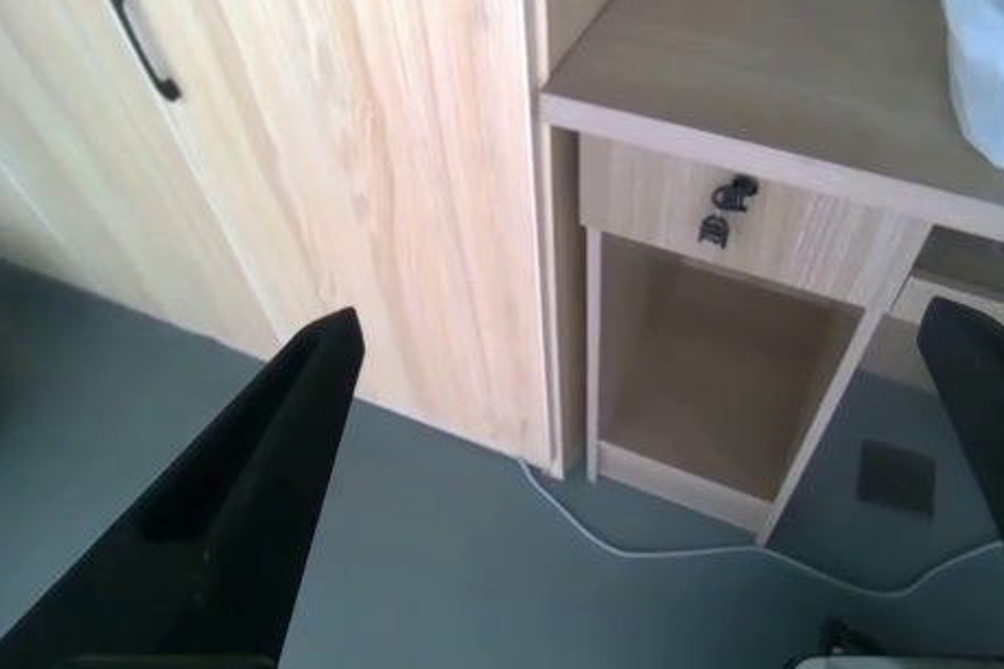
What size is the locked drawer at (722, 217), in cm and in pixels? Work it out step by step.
Real size ≈ 28.8 cm
Edge pixels: (580, 178), (909, 269)
Size in the image = √((909 − 580)² + (269 − 178)²) = 341 px
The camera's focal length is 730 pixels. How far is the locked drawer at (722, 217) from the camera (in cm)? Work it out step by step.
Distance = focal length × real size ÷ size in the image = 730 × 28.8 ÷ 341 = 61.7 cm
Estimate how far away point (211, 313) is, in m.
1.088
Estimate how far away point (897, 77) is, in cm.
60.5
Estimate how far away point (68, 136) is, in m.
0.886
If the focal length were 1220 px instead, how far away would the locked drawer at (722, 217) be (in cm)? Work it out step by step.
Distance = focal length × real size ÷ size in the image = 1220 × 28.8 ÷ 341 = 103.0 cm
